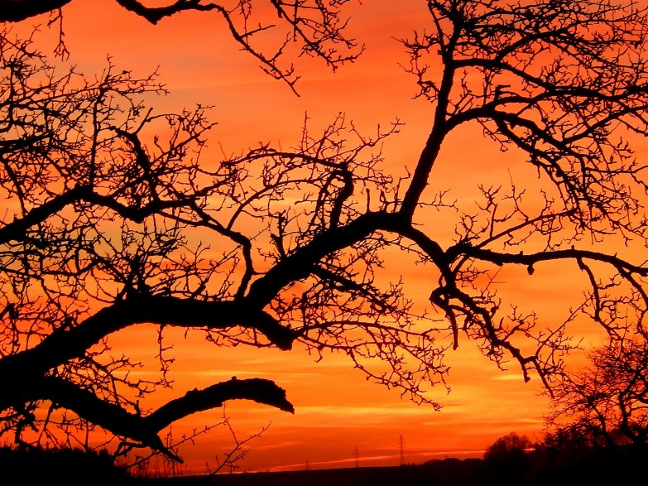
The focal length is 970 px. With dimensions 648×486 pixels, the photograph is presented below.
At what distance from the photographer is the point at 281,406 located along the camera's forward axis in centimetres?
729

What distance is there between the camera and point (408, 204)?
740 centimetres

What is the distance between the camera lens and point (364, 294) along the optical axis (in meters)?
7.74

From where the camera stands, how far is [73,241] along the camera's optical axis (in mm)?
7504

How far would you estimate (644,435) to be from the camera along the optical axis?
2230 centimetres

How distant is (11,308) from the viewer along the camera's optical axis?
25.5ft

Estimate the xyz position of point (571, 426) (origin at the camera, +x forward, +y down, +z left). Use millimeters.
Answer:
(35252, 6506, -8779)

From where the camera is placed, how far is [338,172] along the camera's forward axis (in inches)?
312

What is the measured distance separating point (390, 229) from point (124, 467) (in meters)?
2.79

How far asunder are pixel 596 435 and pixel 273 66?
2722cm

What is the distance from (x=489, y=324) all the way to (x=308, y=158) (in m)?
1.97

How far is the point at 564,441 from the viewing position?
36.0m

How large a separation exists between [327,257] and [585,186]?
2.19 m

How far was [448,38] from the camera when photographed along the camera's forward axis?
7589mm

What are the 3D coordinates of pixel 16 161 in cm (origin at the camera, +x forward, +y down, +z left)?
(782, -66, 251)

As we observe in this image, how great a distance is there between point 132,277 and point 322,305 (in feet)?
4.85

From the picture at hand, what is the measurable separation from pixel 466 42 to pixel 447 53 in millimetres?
178

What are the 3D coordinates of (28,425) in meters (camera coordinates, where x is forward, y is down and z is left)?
(7.46, 1.39, 2.26)
